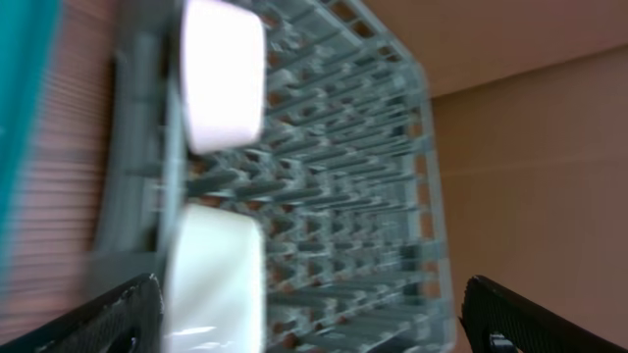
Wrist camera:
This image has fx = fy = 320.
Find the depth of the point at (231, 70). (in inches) 7.9
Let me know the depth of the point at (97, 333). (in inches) 2.7
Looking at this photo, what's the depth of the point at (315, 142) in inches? 17.1
